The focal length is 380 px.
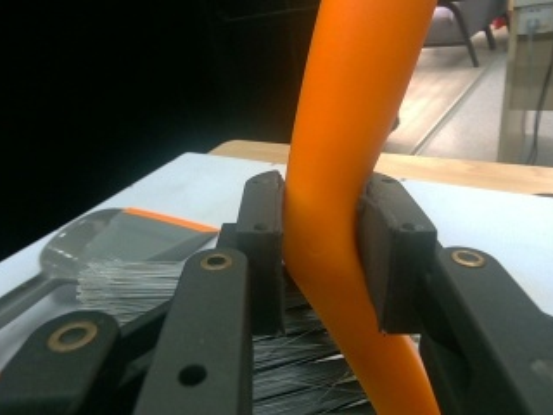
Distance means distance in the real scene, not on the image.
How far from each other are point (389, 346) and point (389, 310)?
0.021m

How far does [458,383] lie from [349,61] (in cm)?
6.3

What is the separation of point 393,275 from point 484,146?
2051 mm

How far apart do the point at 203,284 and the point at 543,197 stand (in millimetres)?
412

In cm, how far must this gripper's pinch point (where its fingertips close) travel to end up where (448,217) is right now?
30.6

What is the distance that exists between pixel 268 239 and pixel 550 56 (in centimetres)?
154.8

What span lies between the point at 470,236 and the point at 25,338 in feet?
1.395

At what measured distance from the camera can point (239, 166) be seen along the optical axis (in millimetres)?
582

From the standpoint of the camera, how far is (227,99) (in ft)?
4.768

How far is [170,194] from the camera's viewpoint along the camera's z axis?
1.802ft

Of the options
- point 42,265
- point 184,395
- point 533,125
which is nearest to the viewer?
point 184,395

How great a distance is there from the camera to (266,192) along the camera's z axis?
0.308 feet

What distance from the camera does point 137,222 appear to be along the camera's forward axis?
490 mm

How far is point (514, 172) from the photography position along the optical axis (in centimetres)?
44.4

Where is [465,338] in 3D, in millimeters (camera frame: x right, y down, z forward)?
(30, 21, 58)

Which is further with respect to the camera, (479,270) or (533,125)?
(533,125)

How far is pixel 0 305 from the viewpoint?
0.346 m

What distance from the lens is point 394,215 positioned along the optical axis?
0.080 metres

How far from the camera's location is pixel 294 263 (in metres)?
0.097

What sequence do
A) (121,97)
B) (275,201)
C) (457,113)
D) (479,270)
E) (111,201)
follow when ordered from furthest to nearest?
(457,113) → (121,97) → (111,201) → (275,201) → (479,270)

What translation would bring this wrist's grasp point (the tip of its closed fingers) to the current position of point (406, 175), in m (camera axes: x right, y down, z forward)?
(0.159, -0.049, 0.378)

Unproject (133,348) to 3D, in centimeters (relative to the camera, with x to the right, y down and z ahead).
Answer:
(-2.5, 2.5, 6.7)

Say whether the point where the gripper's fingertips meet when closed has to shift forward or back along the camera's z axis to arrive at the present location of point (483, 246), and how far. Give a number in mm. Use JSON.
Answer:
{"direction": "forward", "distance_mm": 215}

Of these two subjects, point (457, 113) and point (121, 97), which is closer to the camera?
point (121, 97)

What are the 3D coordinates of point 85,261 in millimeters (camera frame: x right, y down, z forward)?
(-214, 61, 430)

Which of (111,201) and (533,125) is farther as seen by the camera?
(533,125)

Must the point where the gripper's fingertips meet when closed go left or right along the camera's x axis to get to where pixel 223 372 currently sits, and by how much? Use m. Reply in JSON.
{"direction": "left", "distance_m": 0.020}
